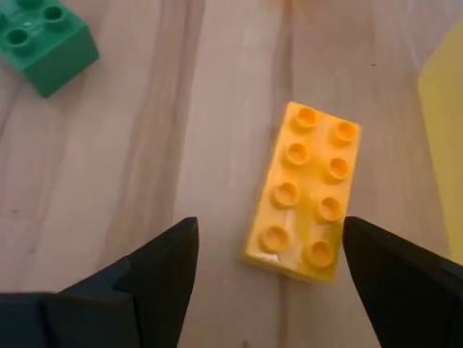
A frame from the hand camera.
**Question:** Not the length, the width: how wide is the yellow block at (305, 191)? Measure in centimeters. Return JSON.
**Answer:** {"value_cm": 3.0}

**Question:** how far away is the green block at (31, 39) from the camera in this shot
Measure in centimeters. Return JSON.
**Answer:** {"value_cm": 11.1}

